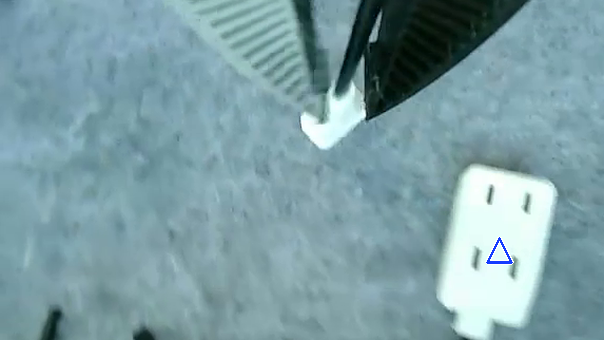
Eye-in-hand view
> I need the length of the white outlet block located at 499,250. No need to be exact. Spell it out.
six centimetres
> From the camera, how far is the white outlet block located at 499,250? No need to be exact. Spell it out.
fifteen centimetres
